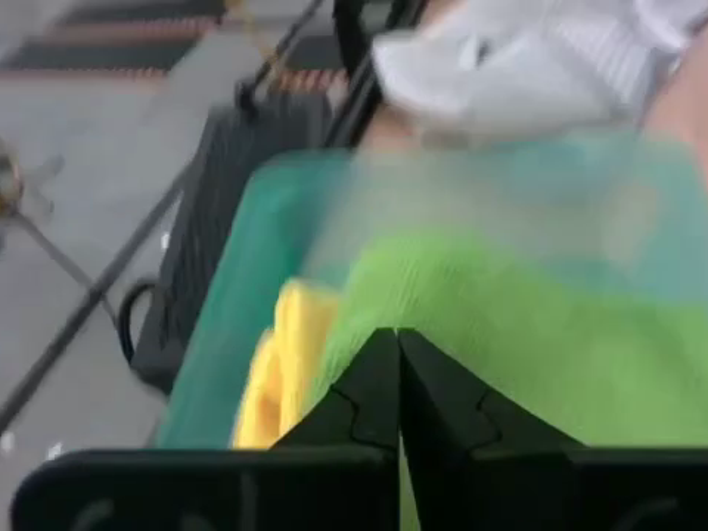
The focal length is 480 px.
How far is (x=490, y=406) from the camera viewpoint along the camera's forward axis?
68 millimetres

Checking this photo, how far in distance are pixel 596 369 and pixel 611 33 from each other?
0.262 metres

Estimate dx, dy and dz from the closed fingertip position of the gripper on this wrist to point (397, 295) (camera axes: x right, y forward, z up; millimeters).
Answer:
(1, 9, 13)

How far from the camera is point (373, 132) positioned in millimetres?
338

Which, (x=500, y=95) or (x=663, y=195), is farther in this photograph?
(x=500, y=95)

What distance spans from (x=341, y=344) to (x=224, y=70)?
2.373m

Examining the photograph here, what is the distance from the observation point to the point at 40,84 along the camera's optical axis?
2.566 meters

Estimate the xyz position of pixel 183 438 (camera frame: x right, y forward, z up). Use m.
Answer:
(-0.059, 0.165, -0.060)

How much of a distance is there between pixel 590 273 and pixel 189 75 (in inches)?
94.05

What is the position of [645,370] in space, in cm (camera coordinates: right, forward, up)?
(7.8, 12.7, -2.8)

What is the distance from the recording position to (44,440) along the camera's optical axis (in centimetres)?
121.4

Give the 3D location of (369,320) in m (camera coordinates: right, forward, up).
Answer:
(0.004, 0.118, -0.014)

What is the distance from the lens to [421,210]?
27.9 cm

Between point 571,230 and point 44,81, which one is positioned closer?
point 571,230

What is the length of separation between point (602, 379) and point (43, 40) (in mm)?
3773

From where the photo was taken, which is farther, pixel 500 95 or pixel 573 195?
pixel 500 95

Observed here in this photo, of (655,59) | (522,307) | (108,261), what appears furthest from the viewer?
(108,261)

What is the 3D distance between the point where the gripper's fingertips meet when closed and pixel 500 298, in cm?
3.3

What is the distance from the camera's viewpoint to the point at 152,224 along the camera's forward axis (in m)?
1.634

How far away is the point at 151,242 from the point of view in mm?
1577

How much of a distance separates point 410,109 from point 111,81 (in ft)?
8.459

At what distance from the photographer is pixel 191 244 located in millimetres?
712

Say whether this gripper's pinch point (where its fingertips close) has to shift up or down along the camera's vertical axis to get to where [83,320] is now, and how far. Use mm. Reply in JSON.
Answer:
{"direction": "down", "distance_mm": 148}

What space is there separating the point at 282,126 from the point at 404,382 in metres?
0.827

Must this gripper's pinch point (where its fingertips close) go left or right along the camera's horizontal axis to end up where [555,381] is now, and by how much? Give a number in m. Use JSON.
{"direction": "right", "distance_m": 0.041}

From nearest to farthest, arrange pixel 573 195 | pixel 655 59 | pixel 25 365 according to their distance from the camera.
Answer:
pixel 573 195 < pixel 655 59 < pixel 25 365

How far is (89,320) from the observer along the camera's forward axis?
56.59 inches
